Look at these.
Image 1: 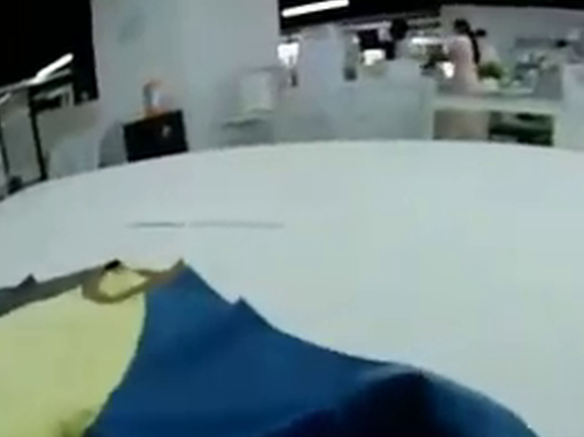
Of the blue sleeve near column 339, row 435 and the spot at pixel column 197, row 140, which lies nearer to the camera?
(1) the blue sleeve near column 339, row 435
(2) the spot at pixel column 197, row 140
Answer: (1) the blue sleeve near column 339, row 435
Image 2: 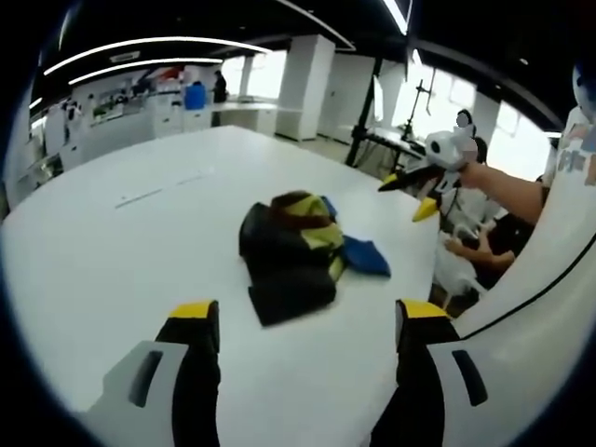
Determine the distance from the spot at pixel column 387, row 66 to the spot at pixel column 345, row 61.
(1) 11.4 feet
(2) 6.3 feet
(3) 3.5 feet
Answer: (3) 3.5 feet
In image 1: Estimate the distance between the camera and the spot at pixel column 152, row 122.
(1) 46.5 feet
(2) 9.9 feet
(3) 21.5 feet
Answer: (2) 9.9 feet
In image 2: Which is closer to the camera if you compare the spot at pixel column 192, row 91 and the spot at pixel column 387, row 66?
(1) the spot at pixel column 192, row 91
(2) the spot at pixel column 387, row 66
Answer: (1) the spot at pixel column 192, row 91
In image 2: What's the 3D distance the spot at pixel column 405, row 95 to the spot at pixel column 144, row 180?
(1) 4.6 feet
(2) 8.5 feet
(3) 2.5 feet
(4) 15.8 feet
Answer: (4) 15.8 feet
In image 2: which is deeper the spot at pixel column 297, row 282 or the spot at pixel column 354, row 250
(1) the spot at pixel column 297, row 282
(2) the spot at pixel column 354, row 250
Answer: (2) the spot at pixel column 354, row 250
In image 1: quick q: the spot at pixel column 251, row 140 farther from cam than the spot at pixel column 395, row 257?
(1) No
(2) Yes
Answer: (2) Yes
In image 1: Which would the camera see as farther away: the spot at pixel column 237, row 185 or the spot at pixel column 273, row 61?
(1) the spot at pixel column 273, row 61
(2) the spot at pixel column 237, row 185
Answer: (1) the spot at pixel column 273, row 61
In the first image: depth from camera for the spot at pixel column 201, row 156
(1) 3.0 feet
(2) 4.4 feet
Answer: (2) 4.4 feet
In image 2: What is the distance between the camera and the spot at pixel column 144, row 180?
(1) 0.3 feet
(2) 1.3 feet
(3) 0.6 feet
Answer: (2) 1.3 feet
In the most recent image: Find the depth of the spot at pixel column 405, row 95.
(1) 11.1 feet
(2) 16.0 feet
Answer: (1) 11.1 feet
